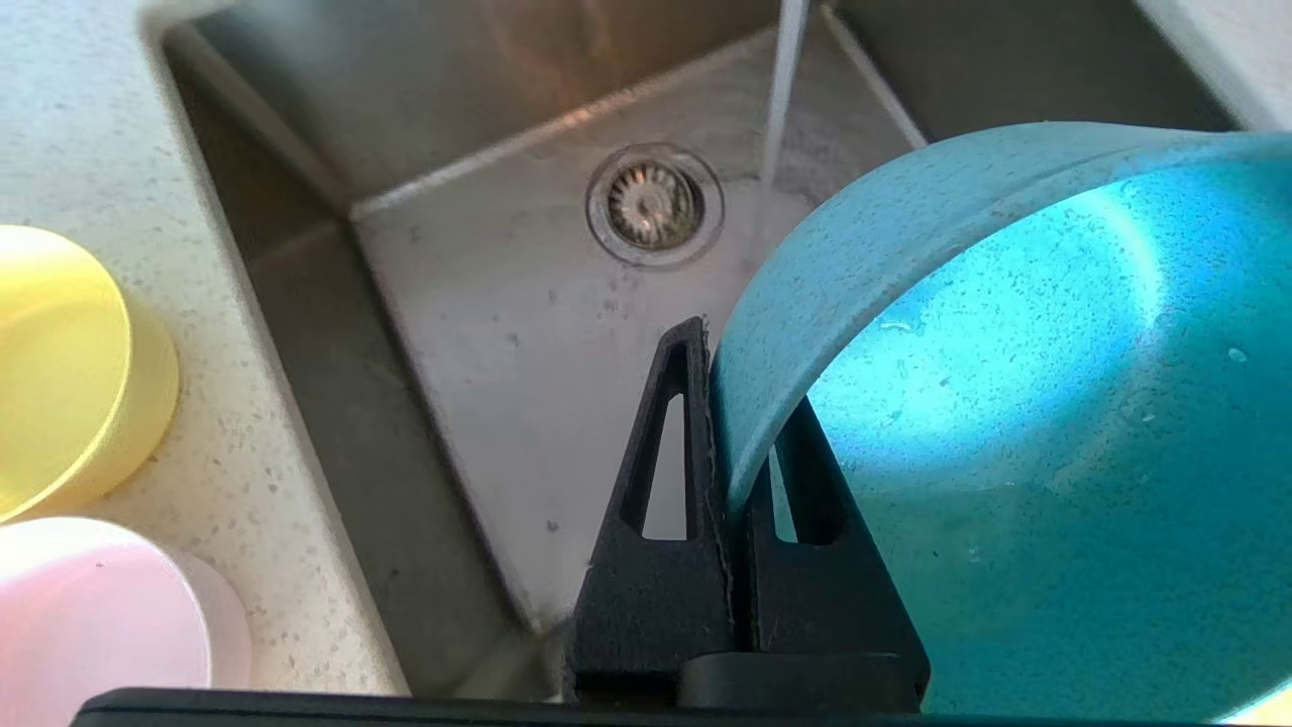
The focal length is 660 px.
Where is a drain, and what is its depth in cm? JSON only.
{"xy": [653, 204], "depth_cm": 58.5}
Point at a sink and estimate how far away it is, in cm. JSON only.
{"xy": [526, 304], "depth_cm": 55.3}
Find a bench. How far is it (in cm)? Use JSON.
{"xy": [253, 486], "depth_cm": 28.3}
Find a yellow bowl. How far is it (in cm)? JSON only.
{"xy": [62, 365], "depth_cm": 28.9}
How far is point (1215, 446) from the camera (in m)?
0.130
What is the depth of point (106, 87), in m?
0.338
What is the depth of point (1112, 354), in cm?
14.1
